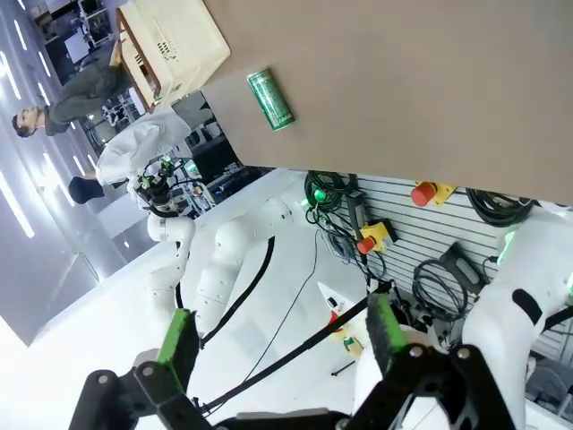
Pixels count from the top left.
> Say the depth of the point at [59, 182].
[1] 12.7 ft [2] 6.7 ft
1
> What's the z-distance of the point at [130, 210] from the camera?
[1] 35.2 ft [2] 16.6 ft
2
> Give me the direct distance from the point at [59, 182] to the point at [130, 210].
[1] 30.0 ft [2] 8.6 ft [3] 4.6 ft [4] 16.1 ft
3
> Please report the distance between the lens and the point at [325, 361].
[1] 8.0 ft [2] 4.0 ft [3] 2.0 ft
1
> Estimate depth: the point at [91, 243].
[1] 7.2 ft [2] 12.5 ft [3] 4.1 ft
2
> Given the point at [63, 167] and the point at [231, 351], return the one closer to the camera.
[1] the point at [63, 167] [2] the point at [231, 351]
2
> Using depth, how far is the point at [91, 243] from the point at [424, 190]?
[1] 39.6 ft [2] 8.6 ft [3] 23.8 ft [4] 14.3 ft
4
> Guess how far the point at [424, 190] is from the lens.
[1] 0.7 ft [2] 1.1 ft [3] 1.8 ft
3
